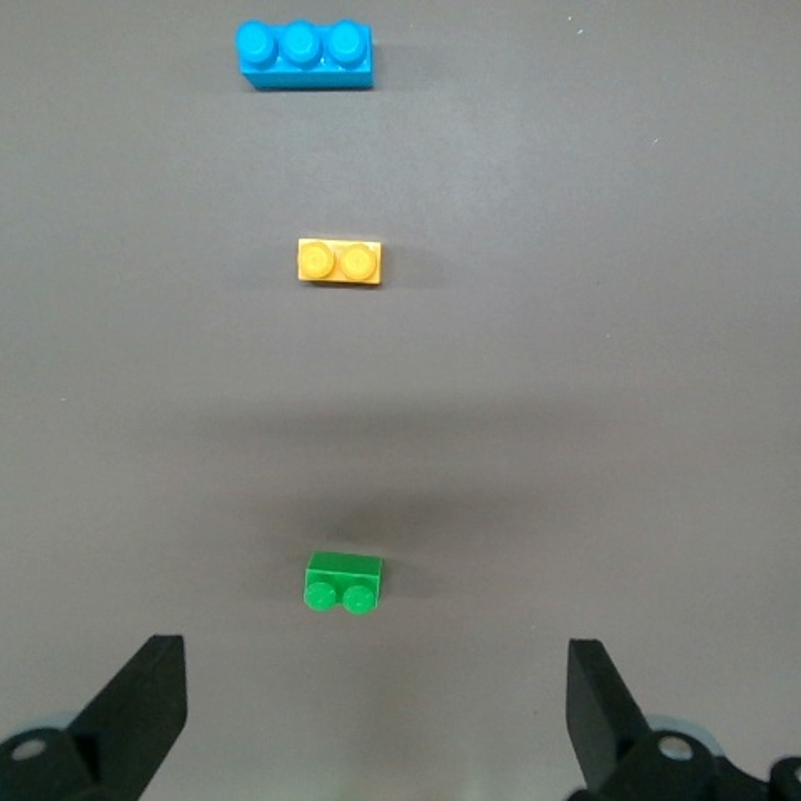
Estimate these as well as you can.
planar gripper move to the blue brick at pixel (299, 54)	Left 75 mm and up 283 mm
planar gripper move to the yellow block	Left 62 mm and up 144 mm
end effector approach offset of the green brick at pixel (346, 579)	371 mm
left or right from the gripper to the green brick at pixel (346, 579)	Left
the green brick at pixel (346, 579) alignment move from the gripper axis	Left 53 mm and down 116 mm
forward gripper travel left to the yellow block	334 mm
